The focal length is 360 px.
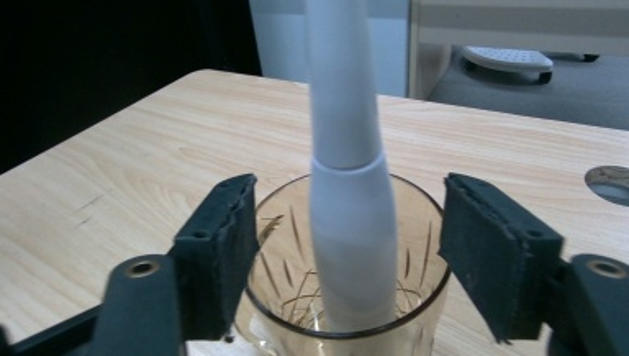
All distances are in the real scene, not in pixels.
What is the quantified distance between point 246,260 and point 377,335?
42 mm

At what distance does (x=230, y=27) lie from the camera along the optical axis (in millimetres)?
1410

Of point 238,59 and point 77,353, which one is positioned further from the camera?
point 238,59

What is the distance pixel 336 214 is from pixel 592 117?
1.53 m

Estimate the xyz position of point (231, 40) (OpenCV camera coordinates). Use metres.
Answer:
(-0.335, -0.559, 1.445)

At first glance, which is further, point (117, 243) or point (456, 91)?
point (456, 91)

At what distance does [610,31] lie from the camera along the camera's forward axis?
0.97 meters

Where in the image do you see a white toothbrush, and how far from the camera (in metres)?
[351,184], 0.085 metres

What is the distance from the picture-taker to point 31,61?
1055 millimetres

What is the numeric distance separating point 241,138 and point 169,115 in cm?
13.0

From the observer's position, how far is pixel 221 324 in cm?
7.6

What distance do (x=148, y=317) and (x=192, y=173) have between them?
1.003 ft

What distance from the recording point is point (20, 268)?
0.902ft

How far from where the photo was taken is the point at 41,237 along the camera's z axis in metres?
0.30

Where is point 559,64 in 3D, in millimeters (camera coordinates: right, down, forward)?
(1105, -510, 1575)

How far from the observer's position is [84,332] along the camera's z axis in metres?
0.07

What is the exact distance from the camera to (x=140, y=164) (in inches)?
14.50

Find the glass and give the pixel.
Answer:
[387,353]
